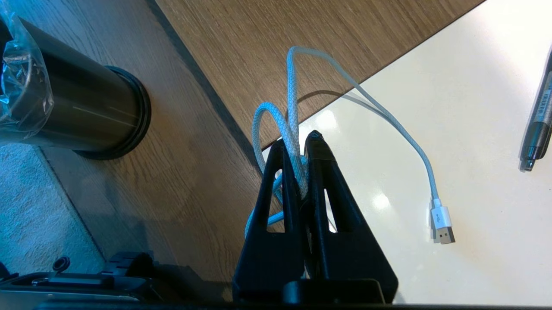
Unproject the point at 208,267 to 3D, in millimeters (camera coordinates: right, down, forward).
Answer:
(-159, 260, 647)

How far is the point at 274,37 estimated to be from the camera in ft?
0.832

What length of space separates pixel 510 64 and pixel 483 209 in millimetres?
133

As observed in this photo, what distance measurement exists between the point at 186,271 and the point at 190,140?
31.0 centimetres

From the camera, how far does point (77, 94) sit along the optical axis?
472 millimetres

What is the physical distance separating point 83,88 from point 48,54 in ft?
0.253

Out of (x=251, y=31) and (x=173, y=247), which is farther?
(x=173, y=247)

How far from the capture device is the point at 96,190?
0.669 metres

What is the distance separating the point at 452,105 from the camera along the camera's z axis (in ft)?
0.809

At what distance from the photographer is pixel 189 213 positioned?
0.654 meters

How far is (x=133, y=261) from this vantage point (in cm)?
55.6

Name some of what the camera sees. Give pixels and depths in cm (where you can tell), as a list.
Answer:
- pen [538,128]: 23.2 cm
- bin [77,116]: 48.4 cm
- white braided USB cable [398,126]

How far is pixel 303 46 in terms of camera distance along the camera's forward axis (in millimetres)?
252

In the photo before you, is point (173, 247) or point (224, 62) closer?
point (224, 62)

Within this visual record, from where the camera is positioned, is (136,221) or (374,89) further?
(136,221)

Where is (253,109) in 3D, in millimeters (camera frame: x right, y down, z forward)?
(-20, -42, 249)

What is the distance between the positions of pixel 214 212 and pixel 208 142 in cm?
16.7

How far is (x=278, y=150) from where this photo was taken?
0.122m
